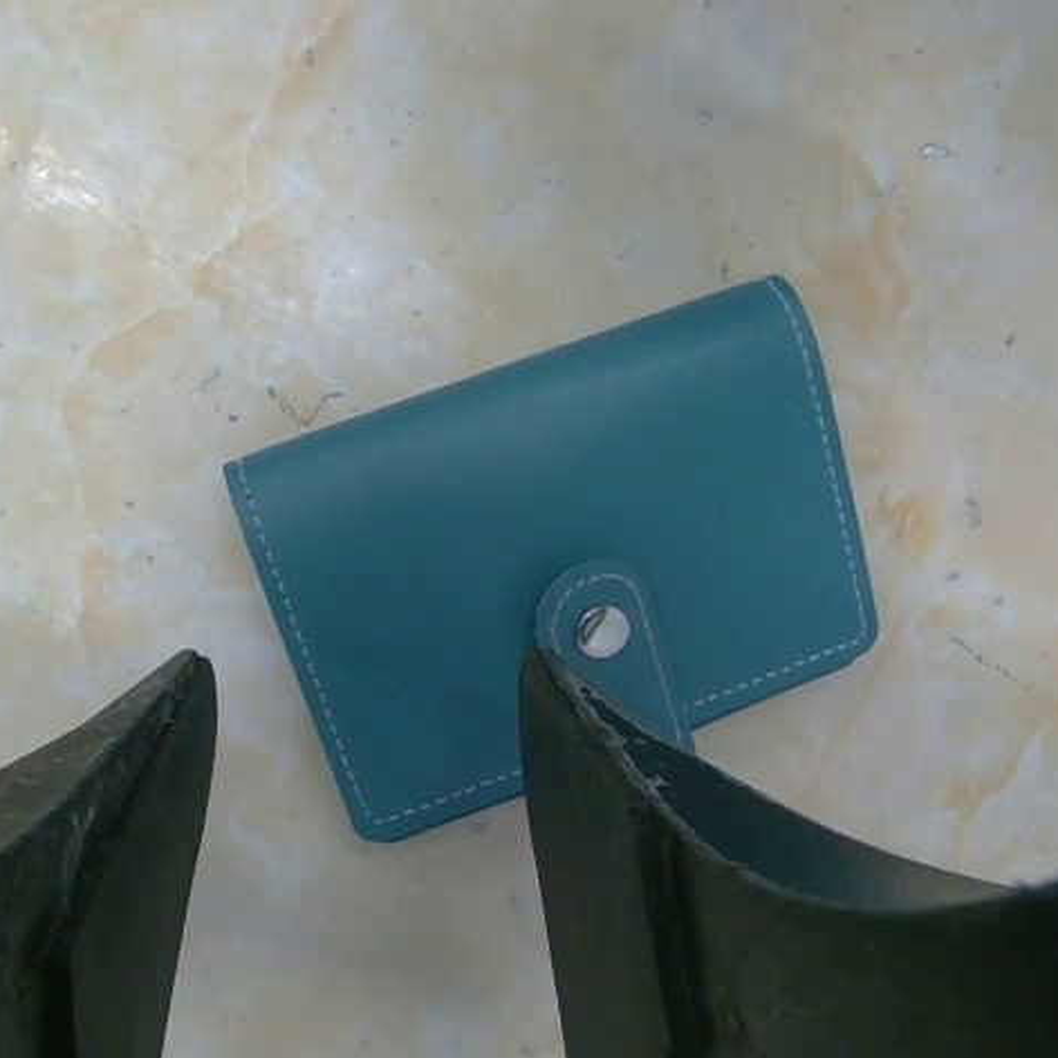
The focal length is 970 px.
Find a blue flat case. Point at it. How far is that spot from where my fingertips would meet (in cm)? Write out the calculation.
Where the fingertips would meet: pixel (364, 678), depth ≈ 14.9 cm
Blue flat case: pixel (550, 550), depth ≈ 16.8 cm
Ahead = object depth − fingertip depth = 16.8 − 14.9 = 1.9 cm
Right of the fingertips ≈ 3.2 cm
Down from the fingertips ≈ -2.0 cm
Straight-line distance = √(ahead² + right² + down²) = √(1.9² + 3.2² + (-2.0)²) = 4.2 cm
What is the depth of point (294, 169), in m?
0.174
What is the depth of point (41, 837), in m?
0.080
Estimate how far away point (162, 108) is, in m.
0.171
